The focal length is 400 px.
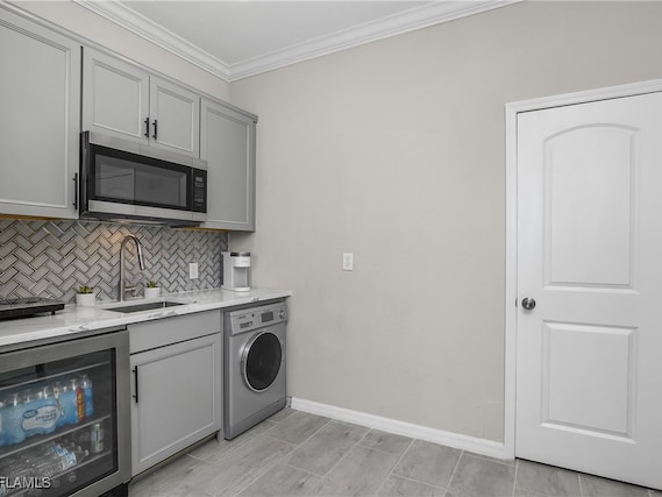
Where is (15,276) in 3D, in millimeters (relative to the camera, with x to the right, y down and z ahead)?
(-1655, 147, 2141)

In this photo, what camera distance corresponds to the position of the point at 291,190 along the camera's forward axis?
10.3ft

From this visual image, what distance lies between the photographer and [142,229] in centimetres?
282

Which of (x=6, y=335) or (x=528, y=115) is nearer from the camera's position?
(x=6, y=335)

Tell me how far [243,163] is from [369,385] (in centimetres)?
194

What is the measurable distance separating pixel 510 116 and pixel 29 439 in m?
2.85

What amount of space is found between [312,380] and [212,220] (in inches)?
55.3

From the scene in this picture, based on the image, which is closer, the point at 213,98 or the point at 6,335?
the point at 6,335

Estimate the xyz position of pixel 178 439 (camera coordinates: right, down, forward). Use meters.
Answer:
(-0.86, 1.08, 2.27)

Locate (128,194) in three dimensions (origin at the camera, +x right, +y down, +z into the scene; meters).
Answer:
(-1.14, -0.30, 2.28)

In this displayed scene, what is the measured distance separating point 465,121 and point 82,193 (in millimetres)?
2209

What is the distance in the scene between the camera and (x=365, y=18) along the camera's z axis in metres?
2.67

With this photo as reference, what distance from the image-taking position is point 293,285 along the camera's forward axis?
3124 mm

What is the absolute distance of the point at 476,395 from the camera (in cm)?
242

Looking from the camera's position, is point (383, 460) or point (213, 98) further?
point (213, 98)

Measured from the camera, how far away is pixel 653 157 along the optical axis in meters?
1.98

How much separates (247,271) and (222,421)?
1.15 metres

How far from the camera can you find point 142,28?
8.97 feet

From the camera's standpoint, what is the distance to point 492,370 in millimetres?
2369

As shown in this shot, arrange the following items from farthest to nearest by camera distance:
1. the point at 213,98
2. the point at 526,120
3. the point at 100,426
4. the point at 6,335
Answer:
1. the point at 213,98
2. the point at 526,120
3. the point at 100,426
4. the point at 6,335

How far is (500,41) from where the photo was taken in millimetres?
2348

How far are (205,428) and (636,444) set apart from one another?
94.3 inches

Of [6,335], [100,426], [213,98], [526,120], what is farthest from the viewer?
[213,98]
